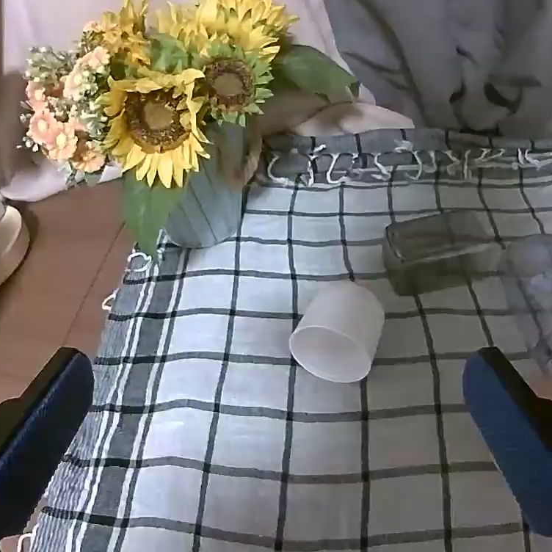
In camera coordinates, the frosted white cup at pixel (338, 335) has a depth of 33cm.
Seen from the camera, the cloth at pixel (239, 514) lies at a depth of 28cm.
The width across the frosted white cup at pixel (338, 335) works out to 6cm.
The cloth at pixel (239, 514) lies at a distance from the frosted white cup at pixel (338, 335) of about 16cm.
